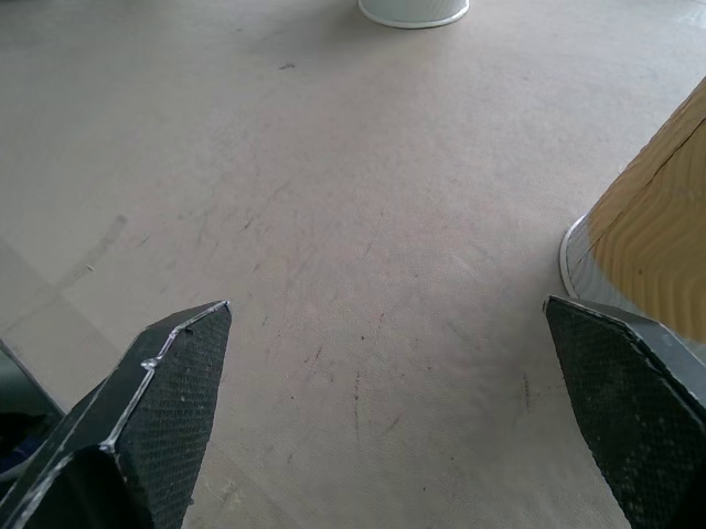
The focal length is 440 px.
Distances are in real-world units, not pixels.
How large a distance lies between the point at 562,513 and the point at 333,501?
0.187 ft

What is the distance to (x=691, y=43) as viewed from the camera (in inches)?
8.80

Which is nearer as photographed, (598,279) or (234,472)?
(234,472)

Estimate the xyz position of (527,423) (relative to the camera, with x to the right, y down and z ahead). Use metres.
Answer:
(0.050, 0.044, 0.120)

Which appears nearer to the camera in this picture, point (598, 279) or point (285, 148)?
point (598, 279)

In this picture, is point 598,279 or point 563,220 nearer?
point 598,279

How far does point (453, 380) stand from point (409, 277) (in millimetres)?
39

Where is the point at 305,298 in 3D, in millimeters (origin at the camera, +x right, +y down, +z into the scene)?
(-14, 11, 149)

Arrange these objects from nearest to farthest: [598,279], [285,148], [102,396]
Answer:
[102,396]
[598,279]
[285,148]

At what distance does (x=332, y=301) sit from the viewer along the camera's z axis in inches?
5.83

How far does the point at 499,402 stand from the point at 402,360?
0.030 meters

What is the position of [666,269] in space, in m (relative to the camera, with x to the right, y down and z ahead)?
(0.089, 0.001, 0.119)

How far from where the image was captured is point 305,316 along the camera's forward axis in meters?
0.145

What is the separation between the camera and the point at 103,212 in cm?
17.9

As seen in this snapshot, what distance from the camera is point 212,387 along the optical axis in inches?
3.45

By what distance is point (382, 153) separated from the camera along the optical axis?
19.0 centimetres

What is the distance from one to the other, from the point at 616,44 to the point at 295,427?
0.821 feet

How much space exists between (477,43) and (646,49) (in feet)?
0.283

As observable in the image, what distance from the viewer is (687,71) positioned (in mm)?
210

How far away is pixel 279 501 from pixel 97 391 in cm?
6.8

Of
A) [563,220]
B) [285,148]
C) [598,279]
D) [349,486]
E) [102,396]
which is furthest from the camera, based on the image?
[285,148]

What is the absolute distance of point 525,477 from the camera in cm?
11.2

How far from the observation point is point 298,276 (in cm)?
15.5
